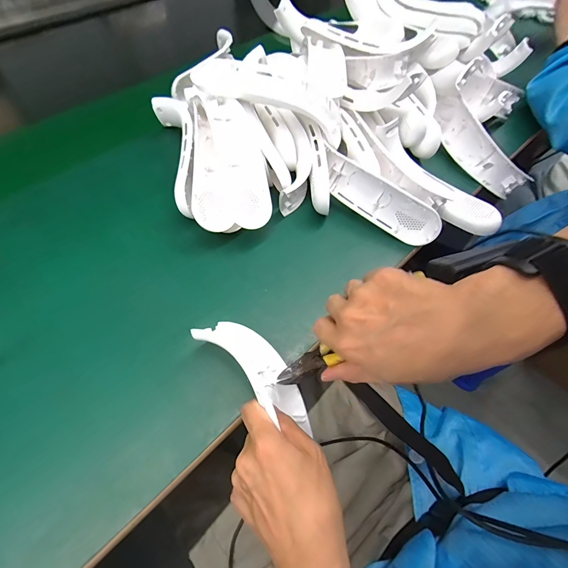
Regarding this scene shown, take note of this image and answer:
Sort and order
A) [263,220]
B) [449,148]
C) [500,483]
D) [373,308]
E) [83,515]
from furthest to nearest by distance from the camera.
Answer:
[449,148], [500,483], [263,220], [83,515], [373,308]

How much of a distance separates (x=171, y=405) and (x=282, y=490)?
0.434 feet

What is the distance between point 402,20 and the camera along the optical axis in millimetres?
509

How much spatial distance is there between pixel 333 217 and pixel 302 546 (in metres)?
0.326

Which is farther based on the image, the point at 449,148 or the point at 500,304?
the point at 449,148

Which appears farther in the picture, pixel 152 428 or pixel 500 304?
pixel 152 428

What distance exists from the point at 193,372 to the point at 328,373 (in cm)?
13.5

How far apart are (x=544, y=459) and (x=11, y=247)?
1393mm

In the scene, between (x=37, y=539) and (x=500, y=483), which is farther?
(x=500, y=483)

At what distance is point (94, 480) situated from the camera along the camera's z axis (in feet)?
0.857

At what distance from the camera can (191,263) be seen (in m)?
0.365

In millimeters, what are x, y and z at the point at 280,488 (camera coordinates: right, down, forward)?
(-3, 144, 224)

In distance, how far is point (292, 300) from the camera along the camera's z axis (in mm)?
353

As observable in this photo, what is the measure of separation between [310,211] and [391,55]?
0.267 m

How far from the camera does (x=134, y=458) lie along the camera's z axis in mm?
272

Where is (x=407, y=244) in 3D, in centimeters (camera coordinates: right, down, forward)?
(15.6, -4.9, 40.0)

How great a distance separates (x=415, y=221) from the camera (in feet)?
1.301

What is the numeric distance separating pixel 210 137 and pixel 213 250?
13.8 cm

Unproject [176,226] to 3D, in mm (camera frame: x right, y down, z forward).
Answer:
(-129, -70, 384)

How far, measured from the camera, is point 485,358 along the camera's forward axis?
18.6 centimetres

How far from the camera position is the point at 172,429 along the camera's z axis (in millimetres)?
285

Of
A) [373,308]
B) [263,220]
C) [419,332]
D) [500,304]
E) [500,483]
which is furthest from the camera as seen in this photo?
[500,483]

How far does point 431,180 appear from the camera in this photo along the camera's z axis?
0.444 m
